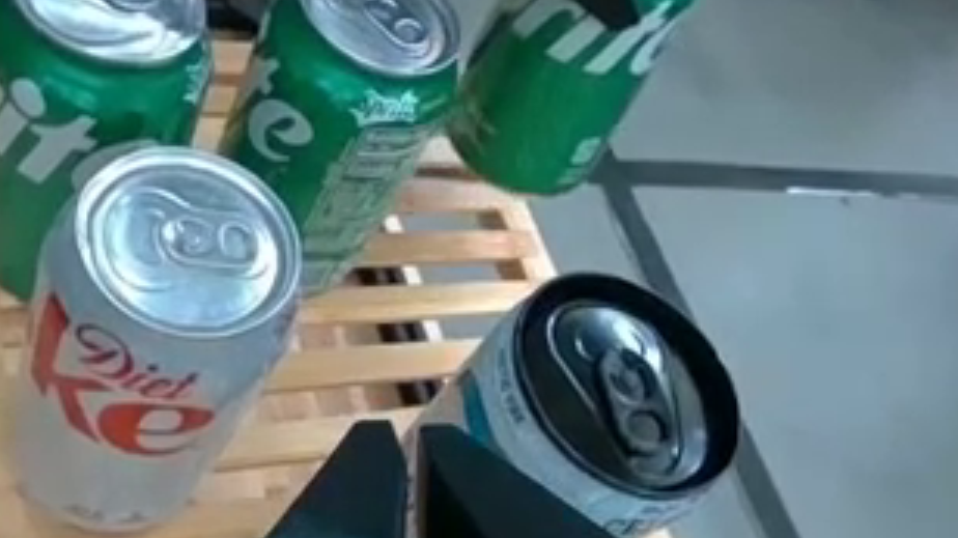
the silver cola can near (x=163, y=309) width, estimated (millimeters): 59
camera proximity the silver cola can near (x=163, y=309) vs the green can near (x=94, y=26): silver cola can
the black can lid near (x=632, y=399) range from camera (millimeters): 210
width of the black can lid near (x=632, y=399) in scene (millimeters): 52
